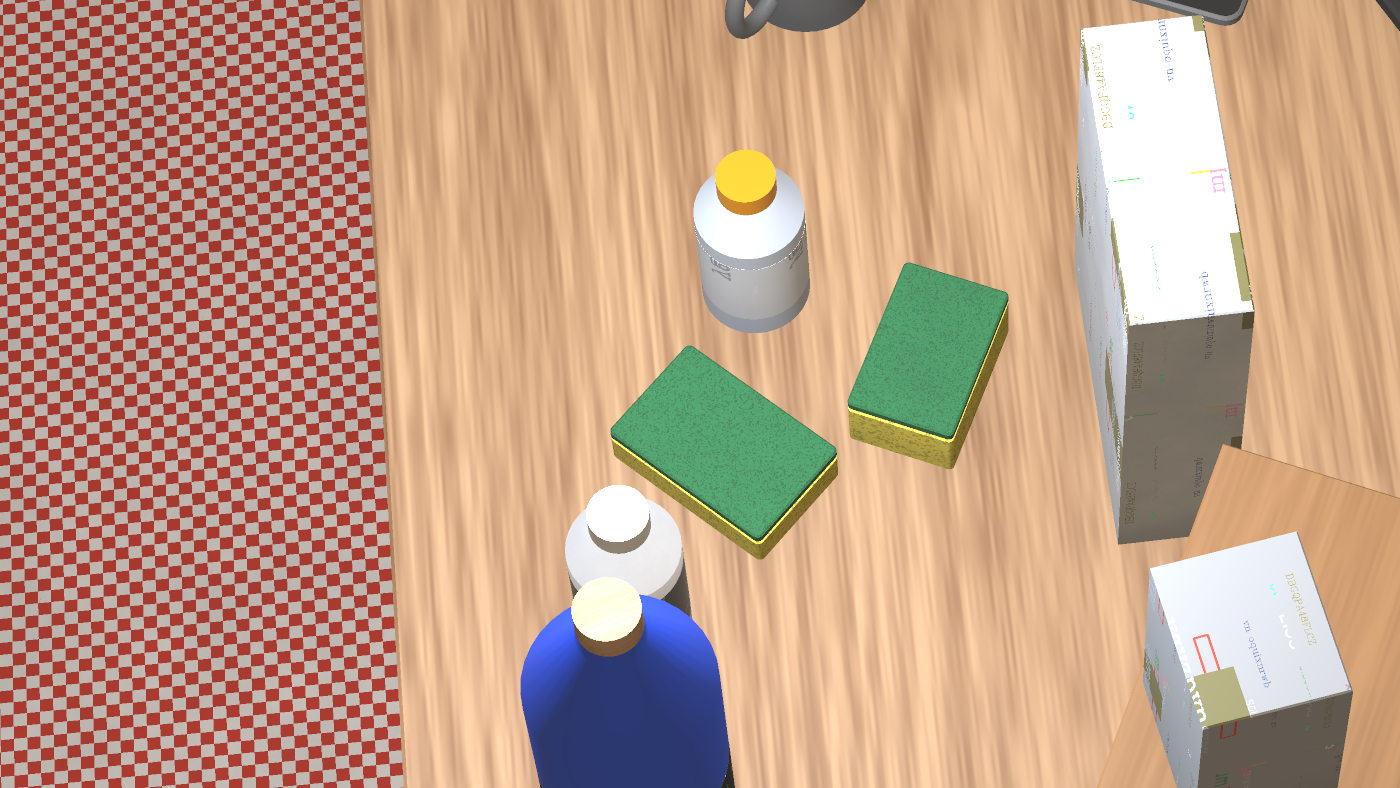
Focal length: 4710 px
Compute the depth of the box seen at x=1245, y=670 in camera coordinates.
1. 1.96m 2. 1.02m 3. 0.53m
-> 1.
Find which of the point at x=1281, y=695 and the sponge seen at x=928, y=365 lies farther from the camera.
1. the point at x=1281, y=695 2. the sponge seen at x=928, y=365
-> 2.
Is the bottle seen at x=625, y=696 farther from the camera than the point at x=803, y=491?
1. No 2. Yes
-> 1.
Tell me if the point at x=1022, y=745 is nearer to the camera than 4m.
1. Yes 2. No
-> 1.
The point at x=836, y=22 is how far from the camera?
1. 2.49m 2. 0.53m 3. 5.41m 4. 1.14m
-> 1.
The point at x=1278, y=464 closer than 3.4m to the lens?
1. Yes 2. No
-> 1.
